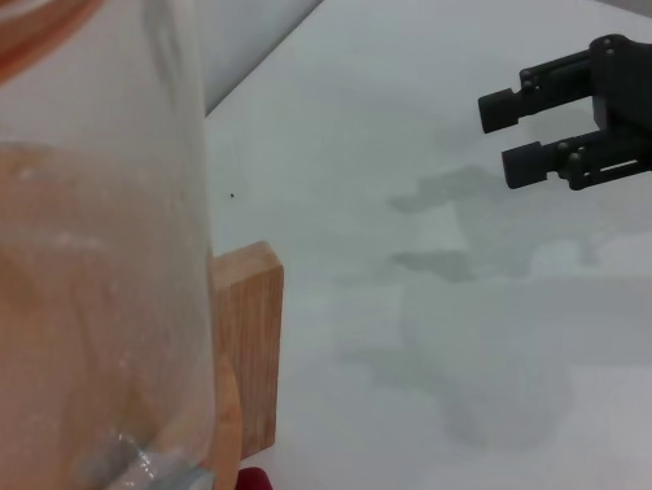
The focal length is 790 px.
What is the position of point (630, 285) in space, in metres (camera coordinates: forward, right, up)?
(0.468, 0.177, -0.024)

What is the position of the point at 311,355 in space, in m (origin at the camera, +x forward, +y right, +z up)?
(0.424, -0.008, -0.060)

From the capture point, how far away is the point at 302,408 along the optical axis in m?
0.40

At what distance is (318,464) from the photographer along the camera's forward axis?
384mm

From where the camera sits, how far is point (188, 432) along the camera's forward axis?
0.770 feet

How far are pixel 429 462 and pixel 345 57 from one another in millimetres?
327

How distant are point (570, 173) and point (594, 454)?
15.0cm

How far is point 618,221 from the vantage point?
50.3 cm

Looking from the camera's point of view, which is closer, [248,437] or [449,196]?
[248,437]

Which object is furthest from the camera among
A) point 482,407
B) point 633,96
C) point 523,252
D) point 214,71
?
point 214,71

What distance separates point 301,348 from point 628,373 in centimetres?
17.5

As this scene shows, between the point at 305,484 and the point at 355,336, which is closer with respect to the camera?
the point at 305,484

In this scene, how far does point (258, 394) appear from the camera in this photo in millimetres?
344

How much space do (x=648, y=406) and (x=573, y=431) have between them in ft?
0.15

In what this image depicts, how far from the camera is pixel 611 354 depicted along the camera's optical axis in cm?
43.6

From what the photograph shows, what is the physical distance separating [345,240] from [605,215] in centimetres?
16.6

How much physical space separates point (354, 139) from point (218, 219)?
0.12 meters

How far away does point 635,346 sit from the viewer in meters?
0.44

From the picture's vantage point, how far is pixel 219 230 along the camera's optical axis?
0.48 m

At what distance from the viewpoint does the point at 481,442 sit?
397 mm

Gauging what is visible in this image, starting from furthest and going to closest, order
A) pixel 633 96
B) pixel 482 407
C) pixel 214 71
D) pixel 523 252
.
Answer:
pixel 214 71
pixel 523 252
pixel 482 407
pixel 633 96

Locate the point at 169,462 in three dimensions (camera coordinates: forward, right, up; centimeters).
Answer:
(22.5, -4.5, -6.2)

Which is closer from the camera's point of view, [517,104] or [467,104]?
[517,104]
